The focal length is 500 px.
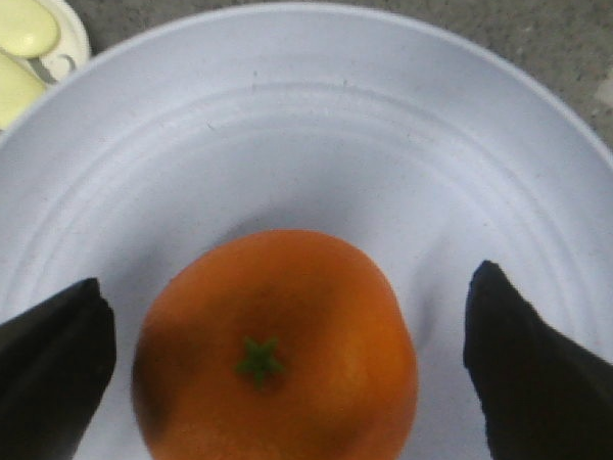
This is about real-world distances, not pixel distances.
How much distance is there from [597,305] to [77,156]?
0.577 feet

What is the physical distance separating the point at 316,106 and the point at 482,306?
0.354 ft

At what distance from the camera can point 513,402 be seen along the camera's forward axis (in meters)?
0.087

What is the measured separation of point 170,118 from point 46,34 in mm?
65

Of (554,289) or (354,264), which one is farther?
(554,289)

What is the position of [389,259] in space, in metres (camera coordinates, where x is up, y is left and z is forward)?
(-0.010, -0.029, 0.174)

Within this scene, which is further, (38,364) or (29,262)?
(29,262)

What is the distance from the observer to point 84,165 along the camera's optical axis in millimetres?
169

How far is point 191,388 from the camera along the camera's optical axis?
109 mm

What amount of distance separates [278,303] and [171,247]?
7.5 centimetres

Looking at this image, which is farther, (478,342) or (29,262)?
(29,262)

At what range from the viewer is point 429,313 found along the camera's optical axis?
0.169 metres

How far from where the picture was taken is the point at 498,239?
17.3cm

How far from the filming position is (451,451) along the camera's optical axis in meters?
0.159

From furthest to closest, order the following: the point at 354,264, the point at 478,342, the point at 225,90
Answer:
the point at 225,90 → the point at 354,264 → the point at 478,342

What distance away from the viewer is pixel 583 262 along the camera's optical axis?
16.4cm

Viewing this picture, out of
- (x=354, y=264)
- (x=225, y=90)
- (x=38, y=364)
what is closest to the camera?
(x=38, y=364)

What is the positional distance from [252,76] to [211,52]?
0.053ft

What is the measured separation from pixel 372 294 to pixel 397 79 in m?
0.088

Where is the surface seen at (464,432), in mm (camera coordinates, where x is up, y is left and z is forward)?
(-63, -49, 160)

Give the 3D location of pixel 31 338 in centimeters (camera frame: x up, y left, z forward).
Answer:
(-1.6, 4.1, 7.6)

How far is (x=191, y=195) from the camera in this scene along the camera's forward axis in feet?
0.589

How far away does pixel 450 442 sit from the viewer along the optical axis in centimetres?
15.9
